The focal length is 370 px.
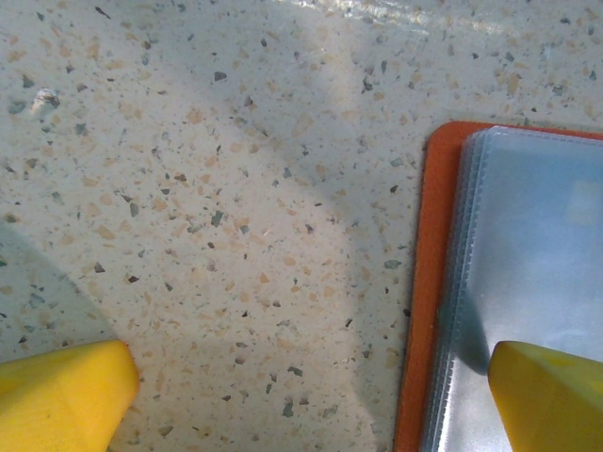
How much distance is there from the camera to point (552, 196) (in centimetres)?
9.5

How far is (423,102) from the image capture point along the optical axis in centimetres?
9.7

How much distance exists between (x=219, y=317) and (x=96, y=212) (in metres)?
0.04

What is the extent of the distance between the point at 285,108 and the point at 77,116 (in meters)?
0.05

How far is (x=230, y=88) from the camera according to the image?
0.297 ft

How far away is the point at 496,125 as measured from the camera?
9.8cm

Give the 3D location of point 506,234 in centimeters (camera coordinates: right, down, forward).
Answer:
(5.3, 0.2, 9.5)

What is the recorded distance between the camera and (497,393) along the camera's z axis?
90 mm

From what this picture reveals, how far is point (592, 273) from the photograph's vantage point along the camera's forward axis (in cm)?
9.8

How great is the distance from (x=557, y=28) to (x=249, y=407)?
0.435 feet

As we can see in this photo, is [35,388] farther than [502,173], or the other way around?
[502,173]

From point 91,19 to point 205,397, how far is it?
9.7 centimetres

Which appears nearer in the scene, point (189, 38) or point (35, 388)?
point (35, 388)

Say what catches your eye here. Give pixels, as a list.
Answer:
- clear sleeve (537, 235)

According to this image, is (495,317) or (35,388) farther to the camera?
(495,317)

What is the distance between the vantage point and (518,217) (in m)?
0.09

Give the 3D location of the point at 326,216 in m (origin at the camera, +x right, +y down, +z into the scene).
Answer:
(0.006, -0.002, 0.096)

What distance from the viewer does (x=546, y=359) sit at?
0.08m
